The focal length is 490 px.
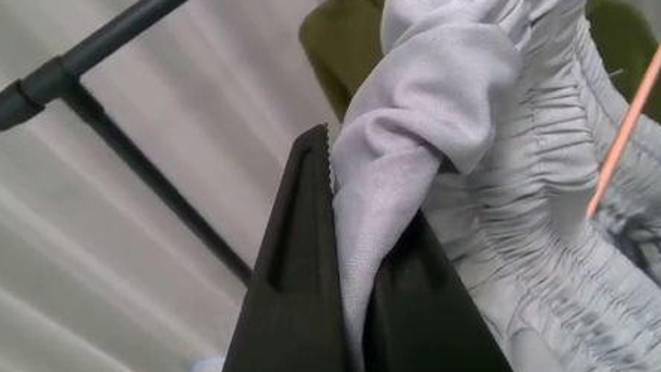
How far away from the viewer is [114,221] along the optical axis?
3.899ft

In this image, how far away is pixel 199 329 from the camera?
1477mm

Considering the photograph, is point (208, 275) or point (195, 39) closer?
point (195, 39)

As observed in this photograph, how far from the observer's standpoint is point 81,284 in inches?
49.00

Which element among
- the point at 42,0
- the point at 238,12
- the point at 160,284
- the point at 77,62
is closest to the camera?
the point at 77,62

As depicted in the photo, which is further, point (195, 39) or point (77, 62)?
point (195, 39)

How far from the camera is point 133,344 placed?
1.41 meters

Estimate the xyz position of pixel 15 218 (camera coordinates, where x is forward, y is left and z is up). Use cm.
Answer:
(107.5, 73.2, -7.8)

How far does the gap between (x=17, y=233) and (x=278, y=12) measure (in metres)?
0.81

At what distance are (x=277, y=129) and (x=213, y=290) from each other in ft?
1.74

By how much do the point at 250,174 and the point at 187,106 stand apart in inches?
10.17

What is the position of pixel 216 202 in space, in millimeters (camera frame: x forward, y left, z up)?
(1296, 309, -44)

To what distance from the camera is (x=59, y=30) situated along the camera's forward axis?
84.2cm

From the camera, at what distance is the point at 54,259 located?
117.8cm

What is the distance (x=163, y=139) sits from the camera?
1.14 meters

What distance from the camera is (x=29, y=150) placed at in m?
1.01

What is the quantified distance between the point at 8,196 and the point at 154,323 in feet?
1.86

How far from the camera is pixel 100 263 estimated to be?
1230mm

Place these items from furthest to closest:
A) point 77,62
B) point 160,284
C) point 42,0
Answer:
point 160,284, point 42,0, point 77,62

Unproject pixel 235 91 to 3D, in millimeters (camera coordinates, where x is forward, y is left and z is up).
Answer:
(1131, 226, 225)

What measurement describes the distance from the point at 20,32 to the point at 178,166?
1.561ft

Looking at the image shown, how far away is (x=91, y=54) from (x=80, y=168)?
744 mm
